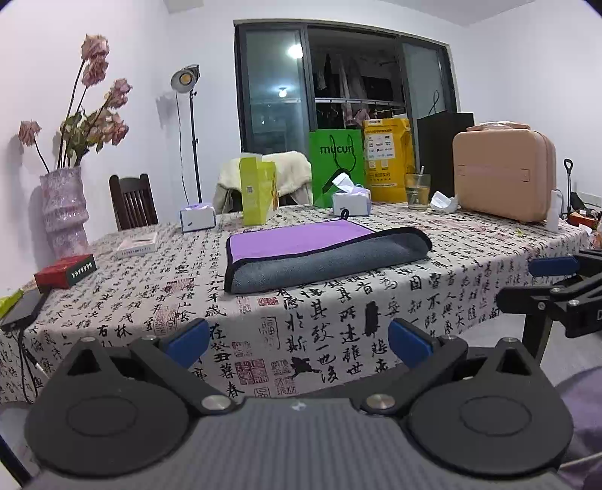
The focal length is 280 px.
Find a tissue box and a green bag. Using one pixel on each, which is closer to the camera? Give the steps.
Tissue box: at (199, 216), depth ~ 75.2 cm
Green bag: at (335, 150), depth ~ 91.0 cm
Compare the depths: 75.2 < 91.0
Answer: tissue box
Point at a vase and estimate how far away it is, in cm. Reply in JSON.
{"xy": [63, 201], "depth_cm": 49.2}
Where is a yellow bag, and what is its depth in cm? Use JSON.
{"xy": [387, 138], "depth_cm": 91.3}
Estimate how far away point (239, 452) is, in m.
0.043
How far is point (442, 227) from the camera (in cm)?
57.1
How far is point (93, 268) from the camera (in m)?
0.464
